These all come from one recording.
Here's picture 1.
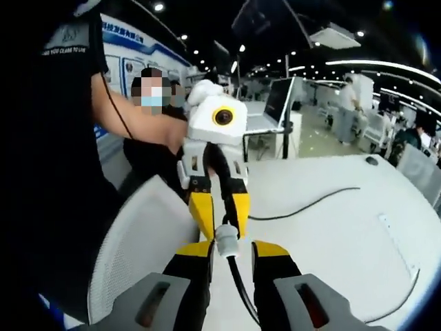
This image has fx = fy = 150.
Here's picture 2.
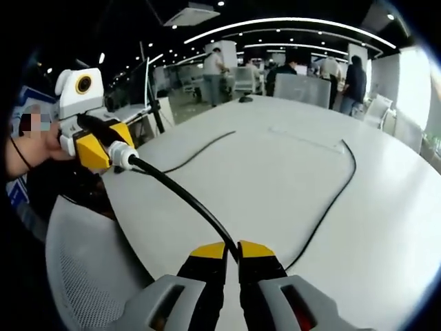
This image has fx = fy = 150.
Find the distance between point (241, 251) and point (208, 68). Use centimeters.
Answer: 374.3 cm
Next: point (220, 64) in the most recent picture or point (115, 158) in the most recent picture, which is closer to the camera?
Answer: point (115, 158) in the most recent picture
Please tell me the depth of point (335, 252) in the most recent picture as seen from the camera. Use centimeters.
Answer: 17.6 cm
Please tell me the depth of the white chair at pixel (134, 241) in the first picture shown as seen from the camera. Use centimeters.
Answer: 22.8 cm
